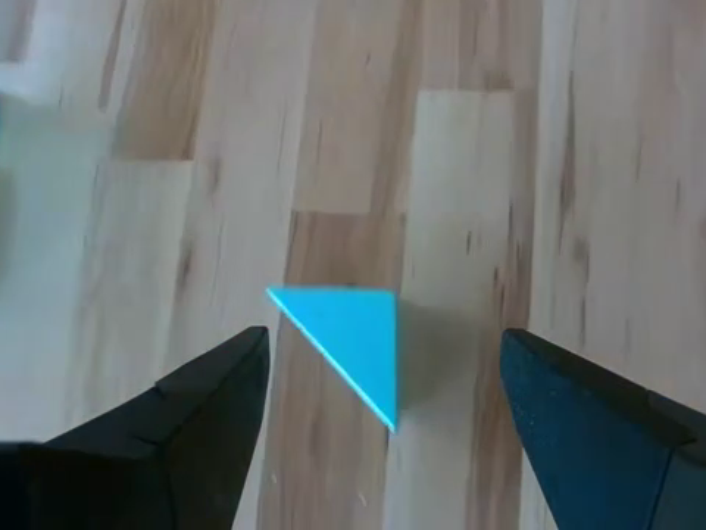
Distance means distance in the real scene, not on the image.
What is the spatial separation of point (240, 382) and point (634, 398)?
64mm

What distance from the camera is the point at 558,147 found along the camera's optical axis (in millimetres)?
169

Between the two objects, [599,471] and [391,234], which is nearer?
[599,471]

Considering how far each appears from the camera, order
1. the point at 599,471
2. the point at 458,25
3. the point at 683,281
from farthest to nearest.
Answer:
the point at 458,25
the point at 683,281
the point at 599,471

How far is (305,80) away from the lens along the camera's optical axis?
7.49 inches

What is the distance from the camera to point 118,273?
0.627 feet

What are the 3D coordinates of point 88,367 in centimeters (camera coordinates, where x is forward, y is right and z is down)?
(18.7, -10.5, 4.1)

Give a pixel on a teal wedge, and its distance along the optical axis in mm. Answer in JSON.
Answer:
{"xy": [350, 349], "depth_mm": 141}

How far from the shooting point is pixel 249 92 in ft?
0.636

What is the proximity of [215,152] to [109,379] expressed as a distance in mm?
99

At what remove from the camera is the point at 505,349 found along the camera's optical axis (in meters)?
0.107

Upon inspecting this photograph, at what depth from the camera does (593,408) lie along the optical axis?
7.5 centimetres

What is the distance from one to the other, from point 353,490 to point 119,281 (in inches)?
4.77

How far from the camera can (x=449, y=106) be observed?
179mm

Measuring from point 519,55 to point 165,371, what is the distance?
0.179m

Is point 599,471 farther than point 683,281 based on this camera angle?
No

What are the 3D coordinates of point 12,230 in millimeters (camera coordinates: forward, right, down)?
(203, -147, -15)

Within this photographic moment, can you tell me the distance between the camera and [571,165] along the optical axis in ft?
0.550
